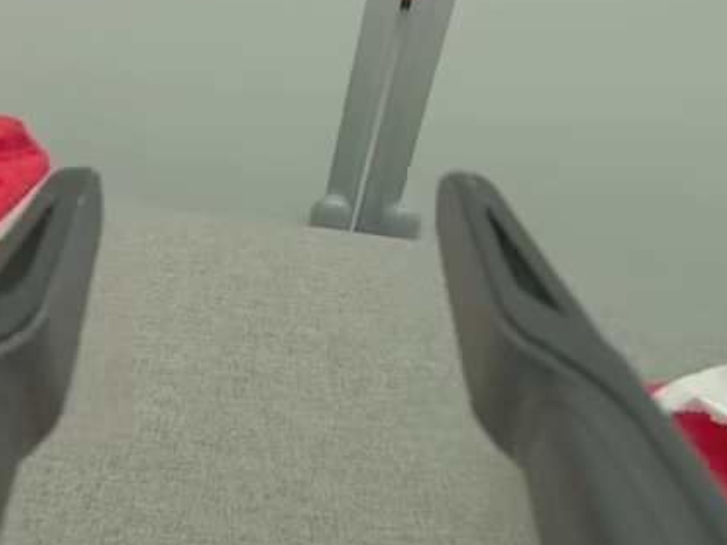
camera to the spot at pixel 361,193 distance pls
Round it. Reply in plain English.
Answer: The camera sees the spot at pixel 361,193 at a depth of 33 inches.
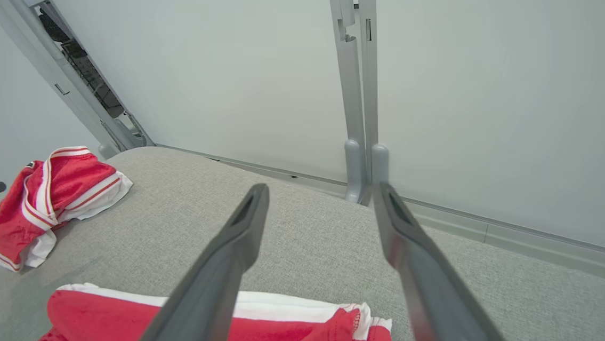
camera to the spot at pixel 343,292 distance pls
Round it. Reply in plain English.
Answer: The camera sees the spot at pixel 343,292 at a depth of 10 inches.
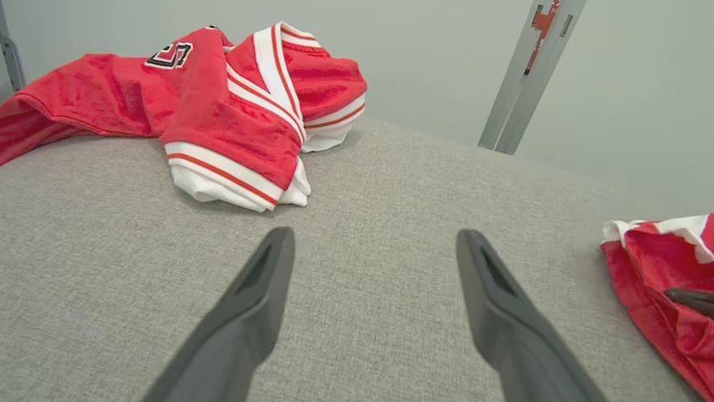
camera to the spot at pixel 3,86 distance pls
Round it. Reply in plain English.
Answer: The camera sees the spot at pixel 3,86 at a depth of 25 inches.
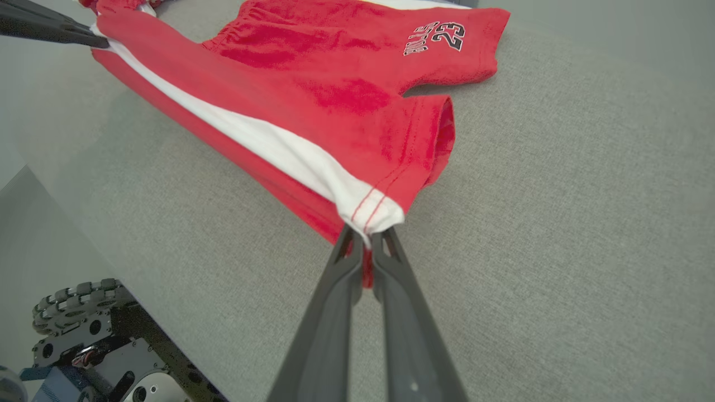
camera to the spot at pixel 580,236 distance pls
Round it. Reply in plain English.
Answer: The camera sees the spot at pixel 580,236 at a depth of 8 inches.
